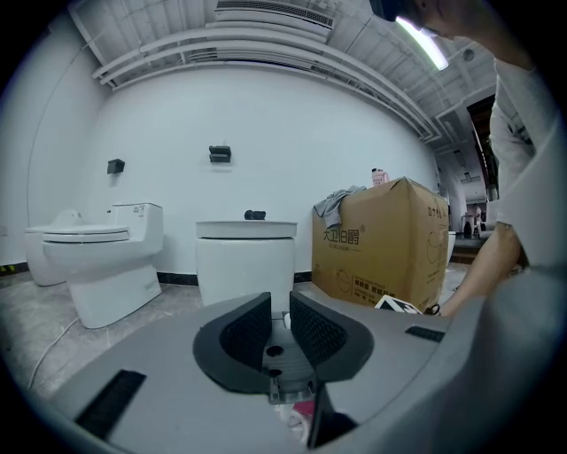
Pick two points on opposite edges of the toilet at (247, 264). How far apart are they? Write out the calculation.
True span ≈ 25.4 cm
Endpoints: (196, 261), (293, 267)
Apparent span = √((293 − 196)² + (267 − 261)²) = 97 px
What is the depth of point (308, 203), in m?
1.12
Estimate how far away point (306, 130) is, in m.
1.13
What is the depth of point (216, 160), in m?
0.94
